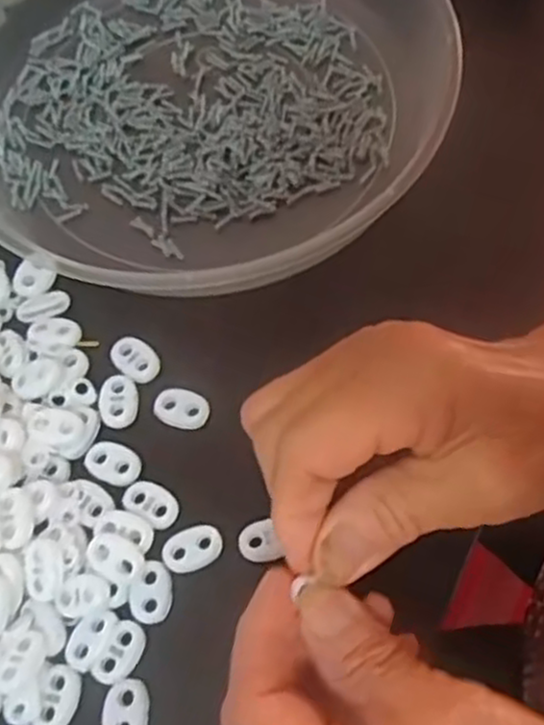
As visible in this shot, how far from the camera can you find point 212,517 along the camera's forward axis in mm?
293

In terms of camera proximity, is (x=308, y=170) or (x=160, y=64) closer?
(x=308, y=170)

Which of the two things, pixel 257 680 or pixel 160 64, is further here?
pixel 160 64

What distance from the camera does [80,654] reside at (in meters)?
0.274

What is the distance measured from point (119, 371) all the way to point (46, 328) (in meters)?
0.039

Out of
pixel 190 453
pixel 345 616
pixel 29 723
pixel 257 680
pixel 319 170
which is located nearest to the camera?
pixel 257 680

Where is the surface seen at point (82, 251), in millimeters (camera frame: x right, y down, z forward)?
(-85, -50, 353)

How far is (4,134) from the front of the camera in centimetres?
38.5

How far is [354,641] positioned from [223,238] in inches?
7.89

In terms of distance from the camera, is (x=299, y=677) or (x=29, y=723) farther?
(x=29, y=723)

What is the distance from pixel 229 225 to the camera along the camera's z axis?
0.354 meters

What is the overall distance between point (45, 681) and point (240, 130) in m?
0.252

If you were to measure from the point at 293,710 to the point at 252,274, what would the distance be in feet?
0.554

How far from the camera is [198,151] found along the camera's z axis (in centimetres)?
36.8

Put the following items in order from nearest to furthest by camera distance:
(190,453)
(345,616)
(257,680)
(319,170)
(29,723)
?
(257,680) < (345,616) < (29,723) < (190,453) < (319,170)

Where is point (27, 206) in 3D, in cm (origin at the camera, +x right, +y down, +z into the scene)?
(-11.3, -7.2, 36.7)

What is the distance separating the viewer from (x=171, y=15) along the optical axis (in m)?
0.411

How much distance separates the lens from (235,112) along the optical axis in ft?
1.236

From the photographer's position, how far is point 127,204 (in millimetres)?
362

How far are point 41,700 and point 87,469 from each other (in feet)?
0.280

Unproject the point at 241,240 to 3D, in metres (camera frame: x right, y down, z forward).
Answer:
(-0.013, -0.055, 0.350)

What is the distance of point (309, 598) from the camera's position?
0.221 metres
